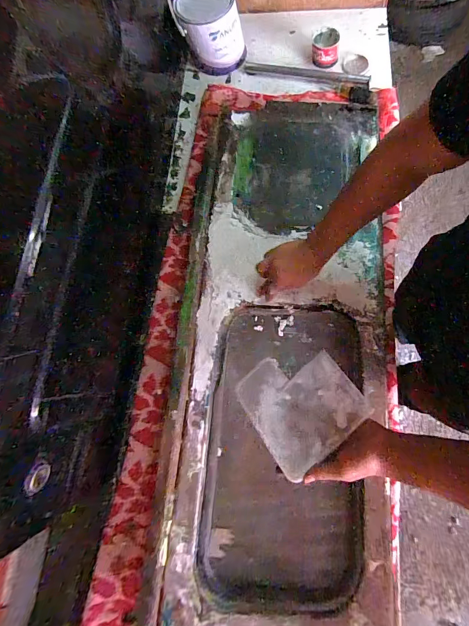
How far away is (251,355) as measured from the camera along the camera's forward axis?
2.103 feet

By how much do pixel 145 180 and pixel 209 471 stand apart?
620 millimetres

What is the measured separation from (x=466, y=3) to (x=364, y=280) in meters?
1.55

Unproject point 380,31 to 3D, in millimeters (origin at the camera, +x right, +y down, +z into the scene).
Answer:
(389, -762, 689)

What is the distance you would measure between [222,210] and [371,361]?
41.5cm

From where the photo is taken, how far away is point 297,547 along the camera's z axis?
58.4 centimetres

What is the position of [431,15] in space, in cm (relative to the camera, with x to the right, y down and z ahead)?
(86.8, -132.2, 108.2)

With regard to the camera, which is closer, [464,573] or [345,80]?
[345,80]

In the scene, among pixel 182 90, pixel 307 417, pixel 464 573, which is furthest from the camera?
pixel 464 573

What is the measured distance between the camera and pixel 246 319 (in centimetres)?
64.1

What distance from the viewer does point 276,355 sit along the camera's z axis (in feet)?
2.08

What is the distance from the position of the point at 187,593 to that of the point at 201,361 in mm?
329

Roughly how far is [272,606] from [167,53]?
1.10 meters

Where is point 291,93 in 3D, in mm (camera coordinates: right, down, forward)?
(146, -568, 728)

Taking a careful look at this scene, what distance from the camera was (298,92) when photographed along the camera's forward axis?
72.5 cm

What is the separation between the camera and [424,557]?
1120 mm

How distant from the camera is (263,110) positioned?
2.187 feet

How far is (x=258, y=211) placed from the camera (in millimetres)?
655

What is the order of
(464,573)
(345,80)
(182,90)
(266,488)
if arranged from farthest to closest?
1. (464,573)
2. (182,90)
3. (345,80)
4. (266,488)

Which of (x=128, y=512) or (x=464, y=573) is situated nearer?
(x=128, y=512)

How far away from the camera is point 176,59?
0.75 meters

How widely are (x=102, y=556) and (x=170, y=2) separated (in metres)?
1.11
